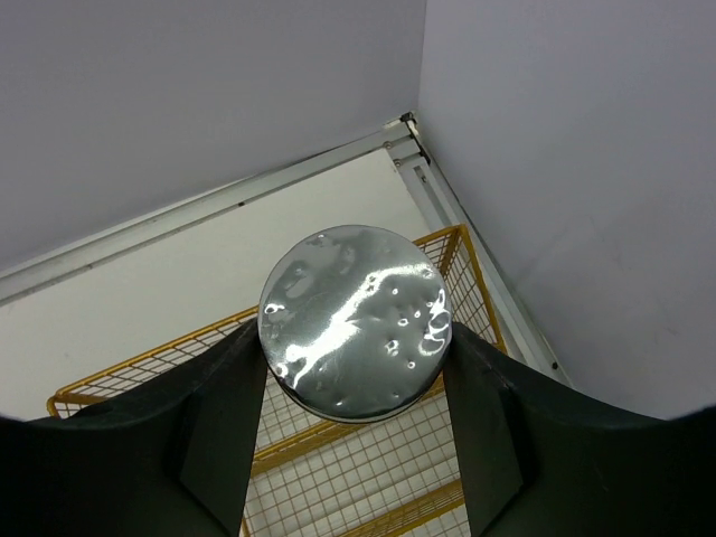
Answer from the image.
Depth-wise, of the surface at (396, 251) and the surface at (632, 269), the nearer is the surface at (396, 251).
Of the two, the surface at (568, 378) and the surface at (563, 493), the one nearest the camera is the surface at (563, 493).
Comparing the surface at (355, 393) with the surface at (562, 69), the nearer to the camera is the surface at (355, 393).
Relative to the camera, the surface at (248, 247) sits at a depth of 522mm.
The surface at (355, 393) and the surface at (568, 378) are 438mm apart.
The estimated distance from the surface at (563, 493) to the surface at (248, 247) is 489mm.
